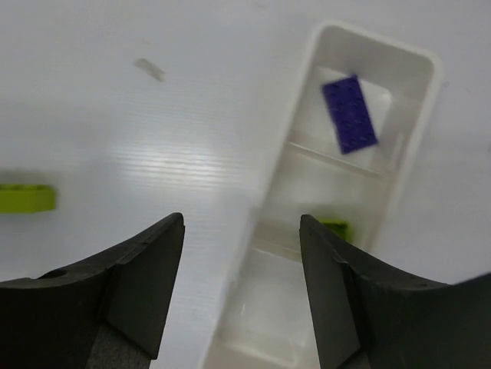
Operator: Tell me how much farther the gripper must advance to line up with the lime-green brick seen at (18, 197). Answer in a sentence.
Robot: Depth-wise, along the approach, the lime-green brick seen at (18, 197) lies in front of the fingers by 2.7 in.
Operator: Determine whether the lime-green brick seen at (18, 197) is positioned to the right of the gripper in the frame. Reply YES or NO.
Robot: NO
